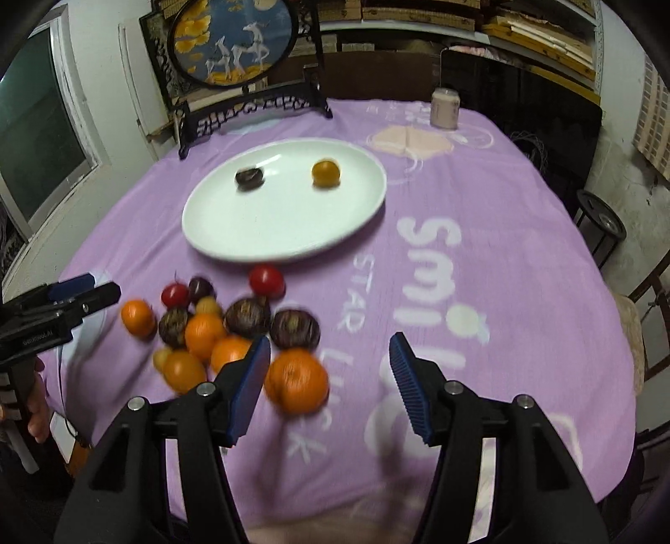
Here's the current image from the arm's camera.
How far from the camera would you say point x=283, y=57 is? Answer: 44.4 centimeters
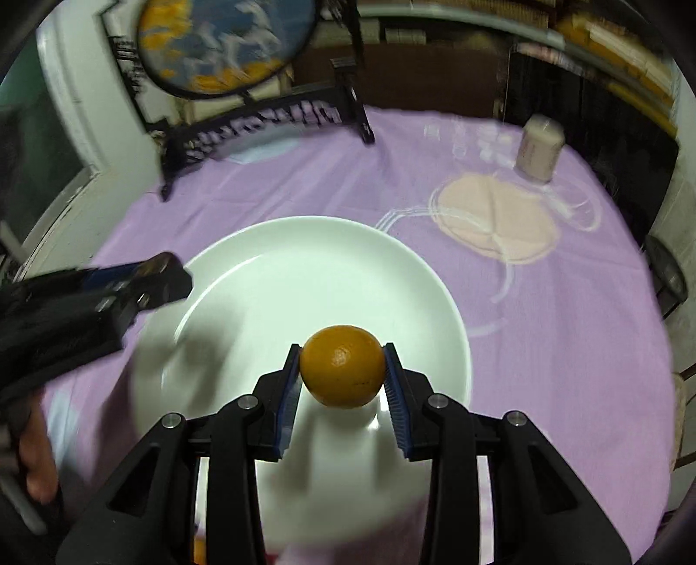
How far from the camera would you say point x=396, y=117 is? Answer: 45.2 centimeters
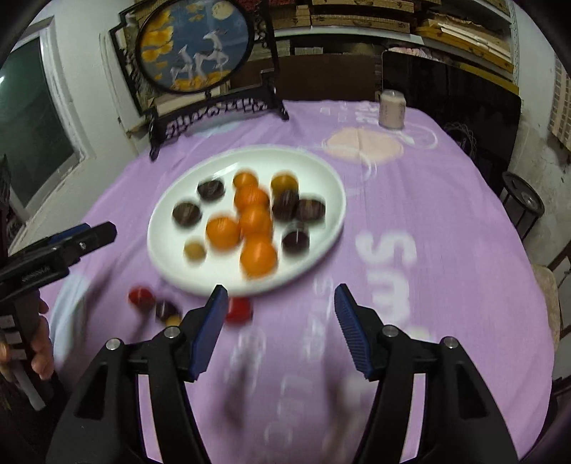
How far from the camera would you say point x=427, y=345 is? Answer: 6.6 centimeters
